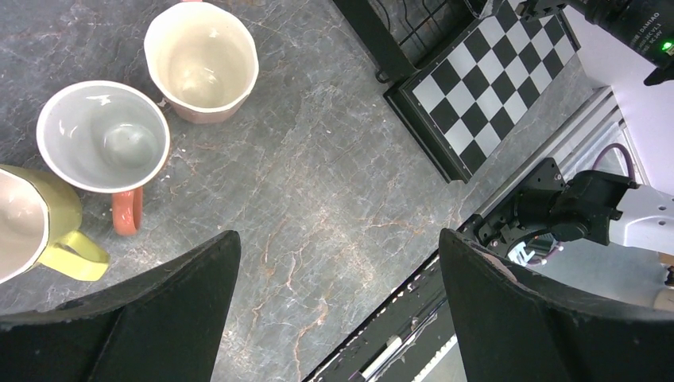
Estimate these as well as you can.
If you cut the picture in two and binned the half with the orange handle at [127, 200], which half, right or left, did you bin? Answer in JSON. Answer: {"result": "left"}
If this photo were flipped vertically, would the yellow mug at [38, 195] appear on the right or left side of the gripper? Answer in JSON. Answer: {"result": "left"}
